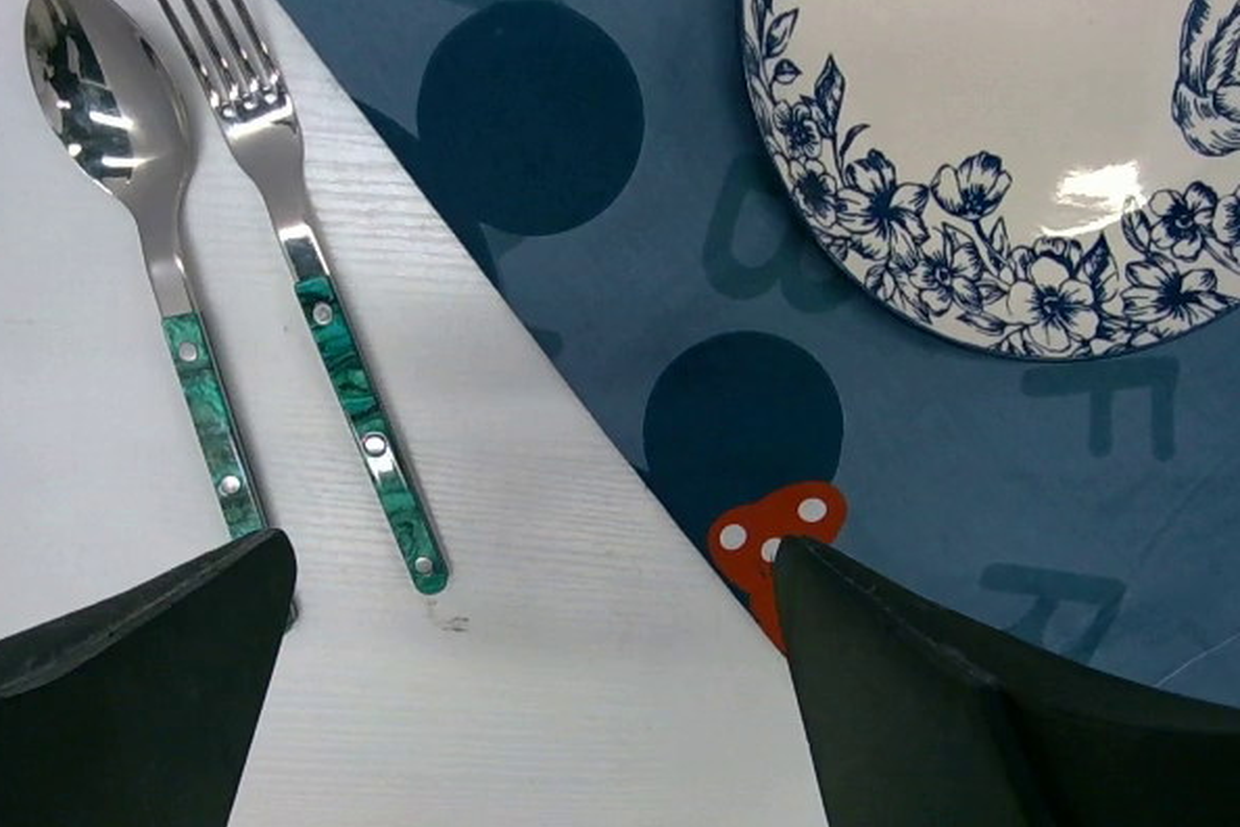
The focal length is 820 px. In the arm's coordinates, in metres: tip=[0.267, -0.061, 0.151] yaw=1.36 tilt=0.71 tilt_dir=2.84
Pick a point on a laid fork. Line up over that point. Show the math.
Laid fork: at (241, 76)
Where the gripper would land: (520, 435)
Error right in the image ~ -0.086 m
Error up in the image ~ 0.116 m
Image right, in the arm's axes = (cos(yaw), sin(yaw)) = (cos(1.36), sin(1.36)) = (0.209, 0.978)
Image up, in the arm's axes = (-sin(yaw), cos(yaw)) = (-0.978, 0.209)
Move = error right * image right + error up * image up = -0.086 * (0.209, 0.978) + 0.116 * (-0.978, 0.209) = (-0.131, -0.060) m
Goal = tip + move = (0.267, -0.061) + (-0.131, -0.060) = (0.136, -0.121) m
Length of the move = sqrt((-0.131)**2 + (-0.060)**2) = 0.144 m
Already lined up (within 0.02 m)? 0.144 >= 0.02, so no
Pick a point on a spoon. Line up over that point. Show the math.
Spoon: at (105, 88)
Where the gripper would land: (520, 435)
Error right in the image ~ -0.119 m
Error up in the image ~ 0.106 m
Image right, in the arm's axes = (cos(yaw), sin(yaw)) = (cos(1.36), sin(1.36)) = (0.209, 0.978)
Image up, in the arm's axes = (-sin(yaw), cos(yaw)) = (-0.978, 0.209)
Move = error right * image right + error up * image up = -0.119 * (0.209, 0.978) + 0.106 * (-0.978, 0.209) = (-0.129, -0.094) m
Goal = tip + move = (0.267, -0.061) + (-0.129, -0.094) = (0.138, -0.155) m
Length of the move = sqrt((-0.129)**2 + (-0.094)**2) = 0.160 m
Already lined up (within 0.02 m)? 0.160 >= 0.02, so no
